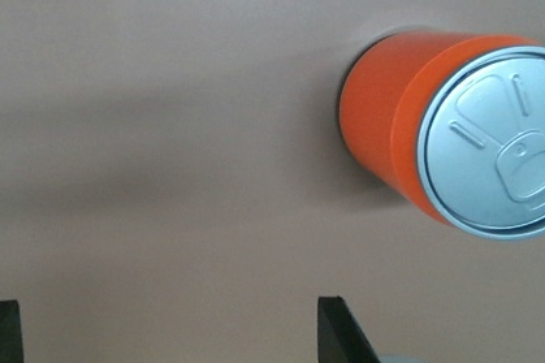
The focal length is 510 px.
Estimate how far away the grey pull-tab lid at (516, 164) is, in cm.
44.0
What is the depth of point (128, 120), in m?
0.611
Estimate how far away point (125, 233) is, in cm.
63.8
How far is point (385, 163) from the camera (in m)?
0.480
